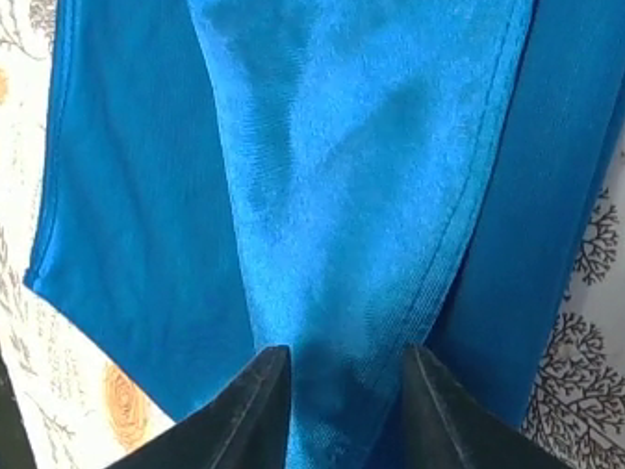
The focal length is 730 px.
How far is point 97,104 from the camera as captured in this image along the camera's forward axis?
28.5cm

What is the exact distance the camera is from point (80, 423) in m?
0.329

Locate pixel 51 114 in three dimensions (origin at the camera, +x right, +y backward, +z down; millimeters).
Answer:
(-109, -312, -50)

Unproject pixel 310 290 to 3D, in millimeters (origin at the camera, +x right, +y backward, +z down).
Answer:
(0, -175, 13)

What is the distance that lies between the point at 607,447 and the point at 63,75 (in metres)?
0.250

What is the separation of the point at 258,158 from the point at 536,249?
0.081m

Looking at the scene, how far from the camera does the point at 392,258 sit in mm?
162

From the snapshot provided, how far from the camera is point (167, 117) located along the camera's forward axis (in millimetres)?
250

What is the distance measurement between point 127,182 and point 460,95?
0.157 m

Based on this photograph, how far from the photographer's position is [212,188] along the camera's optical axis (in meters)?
0.233

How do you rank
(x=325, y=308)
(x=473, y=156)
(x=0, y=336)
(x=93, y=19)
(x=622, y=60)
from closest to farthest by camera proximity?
(x=622, y=60)
(x=473, y=156)
(x=325, y=308)
(x=93, y=19)
(x=0, y=336)

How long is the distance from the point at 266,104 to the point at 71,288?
0.514 feet

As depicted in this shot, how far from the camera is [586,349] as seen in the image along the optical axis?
143 millimetres

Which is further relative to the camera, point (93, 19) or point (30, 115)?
point (30, 115)

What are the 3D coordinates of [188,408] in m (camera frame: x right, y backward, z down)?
(-0.042, -0.247, 0.059)

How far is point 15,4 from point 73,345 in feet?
0.518

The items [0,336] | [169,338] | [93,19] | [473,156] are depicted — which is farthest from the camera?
[0,336]

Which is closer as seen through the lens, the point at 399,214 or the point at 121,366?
the point at 399,214

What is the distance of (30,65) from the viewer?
1.105 ft

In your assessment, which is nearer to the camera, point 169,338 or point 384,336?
point 384,336

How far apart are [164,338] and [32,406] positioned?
0.496 ft

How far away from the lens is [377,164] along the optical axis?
16.6cm

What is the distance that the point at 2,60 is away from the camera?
361mm
